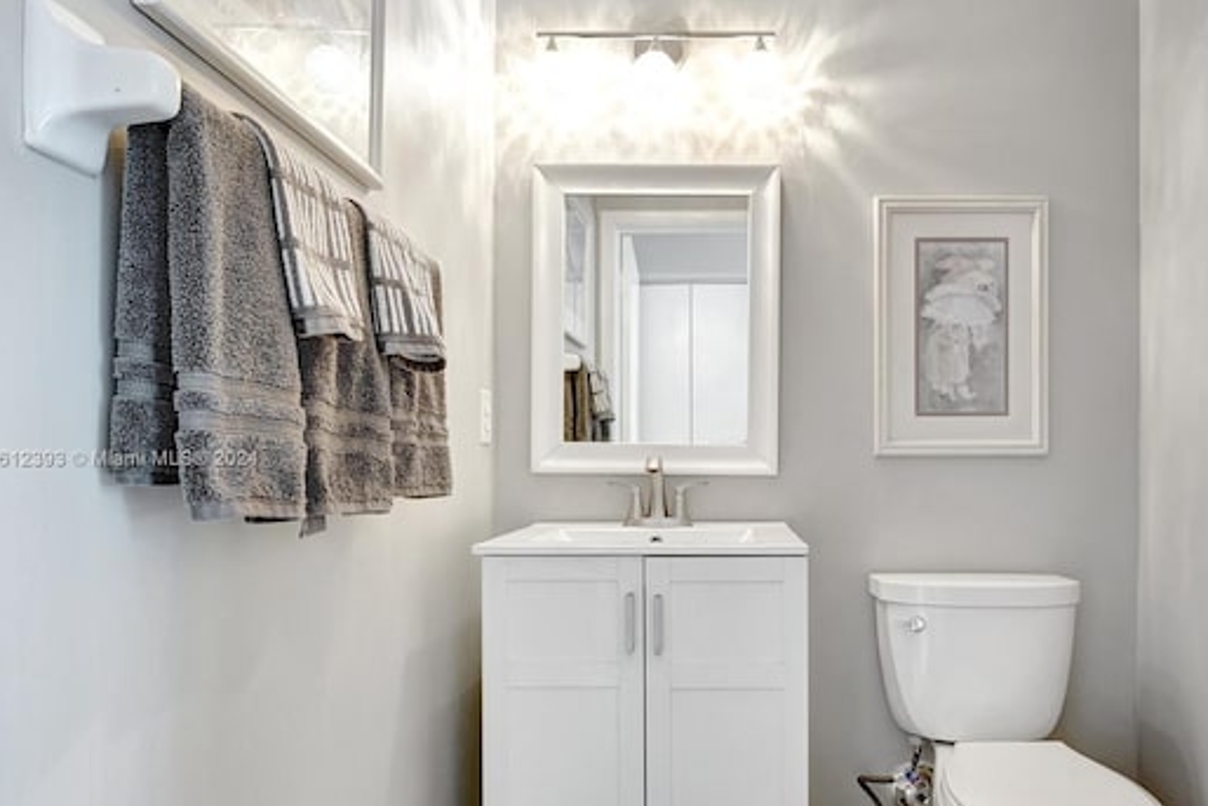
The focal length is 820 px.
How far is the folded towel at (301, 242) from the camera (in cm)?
88.6
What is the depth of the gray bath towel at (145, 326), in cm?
75.1
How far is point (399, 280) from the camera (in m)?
1.11
